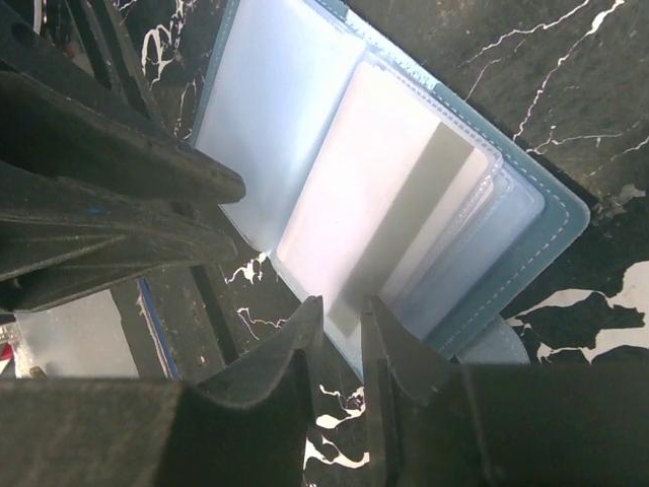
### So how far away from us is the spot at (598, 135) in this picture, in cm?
10.4

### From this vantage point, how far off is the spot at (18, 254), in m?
0.138

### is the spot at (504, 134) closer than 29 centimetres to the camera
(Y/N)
Y

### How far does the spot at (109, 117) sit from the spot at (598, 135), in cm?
14.1

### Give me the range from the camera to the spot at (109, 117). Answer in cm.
14.1

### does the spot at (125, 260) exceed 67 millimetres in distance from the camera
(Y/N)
Y

